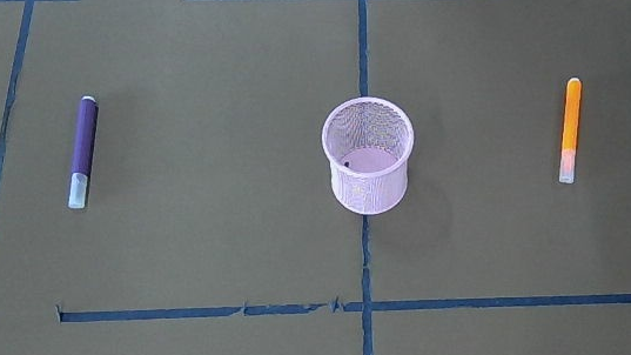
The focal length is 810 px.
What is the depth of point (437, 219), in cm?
87.9
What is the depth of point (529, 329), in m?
0.835
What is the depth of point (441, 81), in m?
0.953
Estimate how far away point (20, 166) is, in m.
0.882
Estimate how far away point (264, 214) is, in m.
0.875
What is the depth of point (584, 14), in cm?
100.4
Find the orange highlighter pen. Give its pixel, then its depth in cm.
(571, 131), 92.1 cm
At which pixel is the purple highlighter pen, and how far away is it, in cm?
(87, 118), 90.0 cm
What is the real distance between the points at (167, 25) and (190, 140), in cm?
16.3
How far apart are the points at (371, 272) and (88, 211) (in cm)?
31.0
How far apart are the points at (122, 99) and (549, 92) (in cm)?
49.2
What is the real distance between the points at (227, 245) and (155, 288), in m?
0.084
